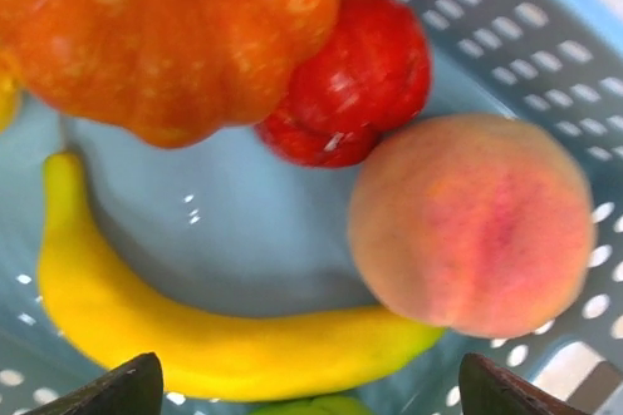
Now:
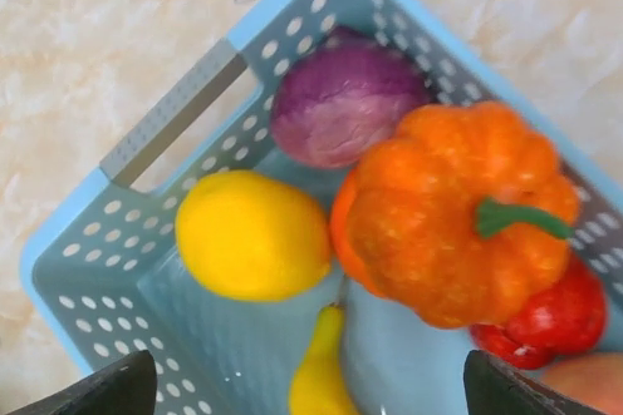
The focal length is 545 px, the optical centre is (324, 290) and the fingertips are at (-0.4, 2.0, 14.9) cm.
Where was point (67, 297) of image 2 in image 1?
out of view
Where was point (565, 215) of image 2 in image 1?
out of view
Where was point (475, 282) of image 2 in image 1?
[181, 58]
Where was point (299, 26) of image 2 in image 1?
out of view
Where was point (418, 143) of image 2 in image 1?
out of view
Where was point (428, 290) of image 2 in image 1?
[109, 88]
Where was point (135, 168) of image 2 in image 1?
out of view
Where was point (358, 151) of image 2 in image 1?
out of view
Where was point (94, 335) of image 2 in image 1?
out of view
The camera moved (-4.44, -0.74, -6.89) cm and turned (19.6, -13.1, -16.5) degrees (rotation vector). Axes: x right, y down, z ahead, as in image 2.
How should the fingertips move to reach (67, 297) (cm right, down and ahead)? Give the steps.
Match in image 1: out of view, so can't triangulate
Depth ≈ 26.0 cm
Right of the camera = (x − centre x) × depth / focal length = (67 − 324) × 26.0 / 545 = -12.3 cm
Down from the camera = (y − centre y) × depth / focal length = (297 − 290) × 26.0 / 545 = 0.3 cm
Offset = (right, down, depth) − fingertips = (-12.3, 0.3, 26.0) − (-0.4, 2.0, 14.9) = (-11.9, -1.7, 11.1) cm
Is that point where the fingertips would close? no
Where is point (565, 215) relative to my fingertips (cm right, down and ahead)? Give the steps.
Match in image 1: out of view, so can't triangulate
Depth ≈ 18.6 cm
Right of the camera = (x − centre x) × depth / focal length = (565 − 324) × 18.6 / 545 = 8.2 cm
Down from the camera = (y − centre y) × depth / focal length = (215 − 290) × 18.6 / 545 = -2.6 cm
Offset = (right, down, depth) − fingertips = (8.2, -2.6, 18.6) − (-0.4, 2.0, 14.9) = (8.6, -4.6, 3.7) cm
Is that point where the fingertips would close? no
